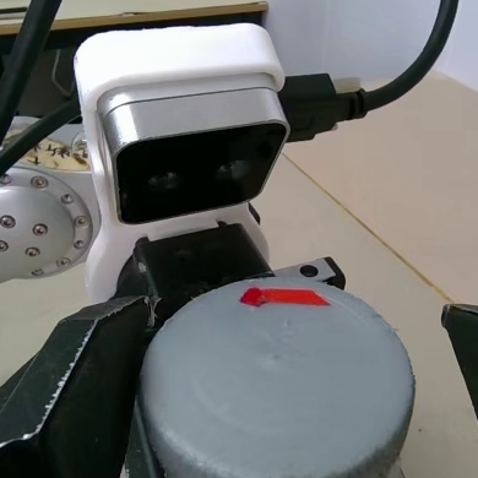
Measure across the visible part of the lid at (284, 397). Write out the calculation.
Actual size ≈ 4.6 cm
Endpoints: (143, 373), (409, 419)
Apparent size = sqrt((409 - 143)^2 + (419 - 373)^2) = 270 px
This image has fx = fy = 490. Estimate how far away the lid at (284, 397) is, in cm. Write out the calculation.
Distance from the camera = focal length * actual size / apparent size = 490 * 4.6 / 270 = 8.3 cm
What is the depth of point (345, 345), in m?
0.09
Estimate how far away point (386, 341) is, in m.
0.09
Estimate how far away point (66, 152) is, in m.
0.20
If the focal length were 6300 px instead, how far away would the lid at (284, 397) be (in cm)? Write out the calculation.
Distance from the camera = focal length * actual size / apparent size = 6300 * 4.6 / 270 = 107.3 cm
